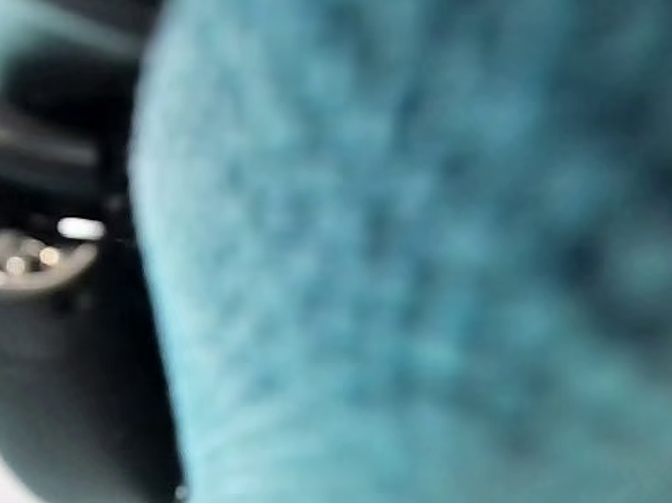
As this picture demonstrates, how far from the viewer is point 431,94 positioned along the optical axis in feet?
0.09

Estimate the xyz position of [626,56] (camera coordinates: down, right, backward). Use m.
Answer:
(-0.014, 0.020, -0.029)

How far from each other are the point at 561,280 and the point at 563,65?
14 mm

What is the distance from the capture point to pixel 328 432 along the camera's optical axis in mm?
28

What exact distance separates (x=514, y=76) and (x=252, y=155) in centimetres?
2.4

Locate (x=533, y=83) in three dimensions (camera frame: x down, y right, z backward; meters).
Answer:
(-0.010, 0.012, -0.026)

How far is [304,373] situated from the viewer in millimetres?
41

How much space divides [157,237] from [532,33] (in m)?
0.04

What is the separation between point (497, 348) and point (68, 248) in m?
0.05

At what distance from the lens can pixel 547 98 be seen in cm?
2.7

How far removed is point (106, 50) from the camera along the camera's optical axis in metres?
0.04

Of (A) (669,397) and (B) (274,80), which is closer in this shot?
(A) (669,397)

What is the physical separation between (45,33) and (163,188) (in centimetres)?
1.9

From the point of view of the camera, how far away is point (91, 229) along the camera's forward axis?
5.3 centimetres

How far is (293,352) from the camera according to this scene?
0.04 meters

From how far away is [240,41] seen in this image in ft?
0.15

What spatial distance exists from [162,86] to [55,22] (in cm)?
1.2

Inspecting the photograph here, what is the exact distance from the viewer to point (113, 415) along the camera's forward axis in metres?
0.06

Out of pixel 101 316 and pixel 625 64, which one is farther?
pixel 101 316

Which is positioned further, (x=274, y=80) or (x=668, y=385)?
(x=274, y=80)

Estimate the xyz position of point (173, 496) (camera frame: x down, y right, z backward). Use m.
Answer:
(0.038, -0.025, -0.062)
